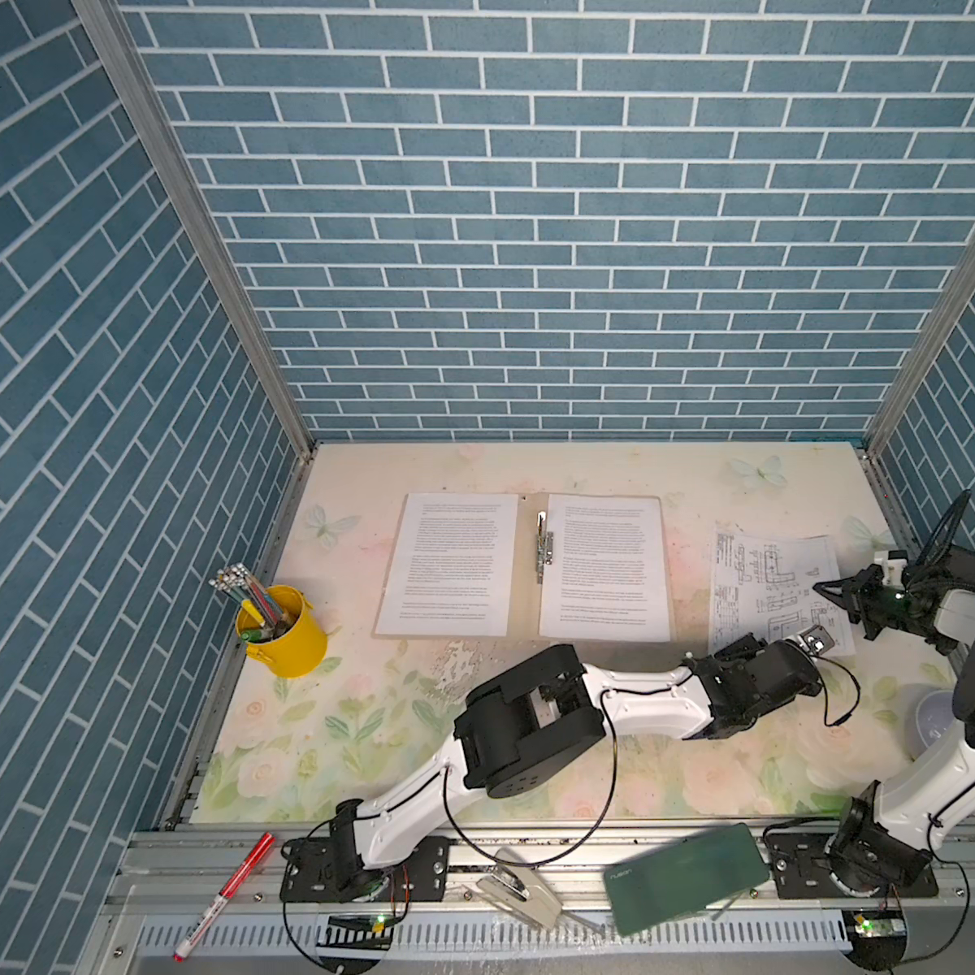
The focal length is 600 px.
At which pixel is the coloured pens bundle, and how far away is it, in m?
(262, 617), 0.857 m
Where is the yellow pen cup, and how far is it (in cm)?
(279, 628), 82.8 cm
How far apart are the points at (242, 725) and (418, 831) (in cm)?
40.7
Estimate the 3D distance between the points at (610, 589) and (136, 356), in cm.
76.7
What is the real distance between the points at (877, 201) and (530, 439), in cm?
74.2
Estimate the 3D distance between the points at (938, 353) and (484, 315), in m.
0.819
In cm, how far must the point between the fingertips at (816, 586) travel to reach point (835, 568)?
5.3
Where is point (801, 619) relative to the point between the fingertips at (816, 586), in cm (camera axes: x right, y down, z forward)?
-4.3, 4.4, -4.5
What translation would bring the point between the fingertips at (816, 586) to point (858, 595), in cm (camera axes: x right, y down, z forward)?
1.6, -0.3, -10.5
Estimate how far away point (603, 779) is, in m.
0.823
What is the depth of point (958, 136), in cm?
83.8
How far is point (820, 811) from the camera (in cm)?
80.2
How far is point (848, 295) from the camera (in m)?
1.028
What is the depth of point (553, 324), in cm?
106.4
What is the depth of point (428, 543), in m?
1.084
